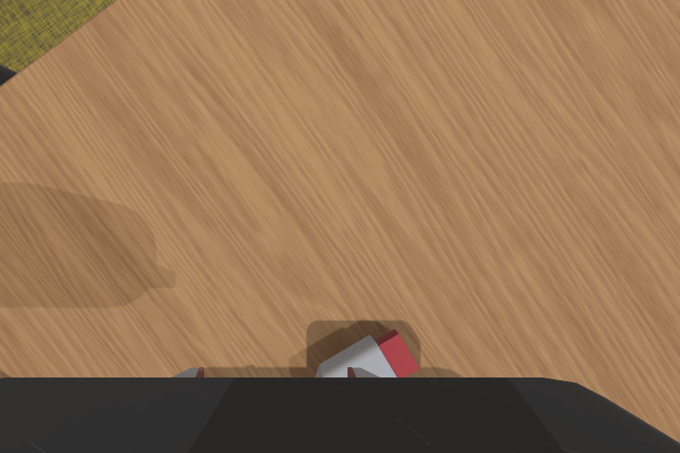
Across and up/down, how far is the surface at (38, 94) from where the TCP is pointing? Needs 130 millimetres to the left and 121 millimetres up to point at the surface at (38, 94).
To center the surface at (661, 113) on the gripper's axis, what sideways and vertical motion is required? Just 212 millimetres to the right and 111 millimetres up.
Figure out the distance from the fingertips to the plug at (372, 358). It's 87 millimetres.
